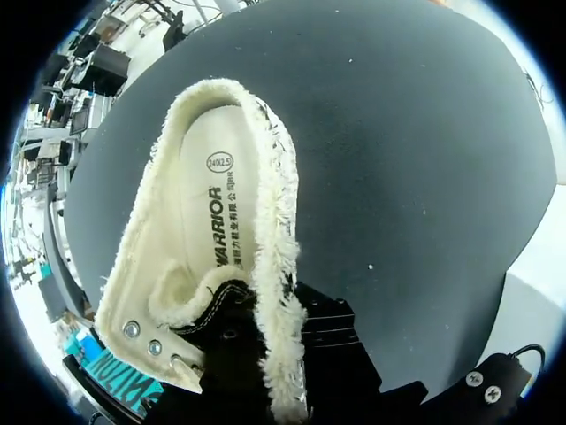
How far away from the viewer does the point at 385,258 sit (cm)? 11.8cm
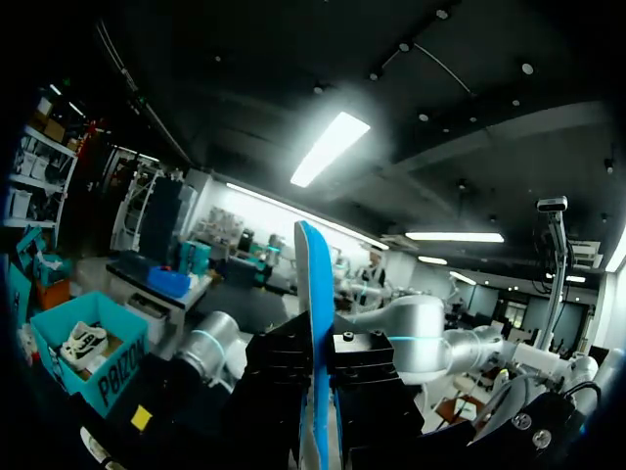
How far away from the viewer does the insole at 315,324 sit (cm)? 9.1cm
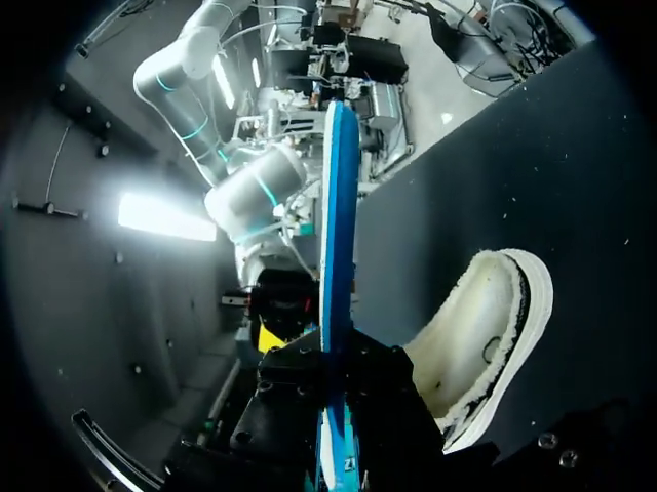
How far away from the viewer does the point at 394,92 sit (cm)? 151.3cm
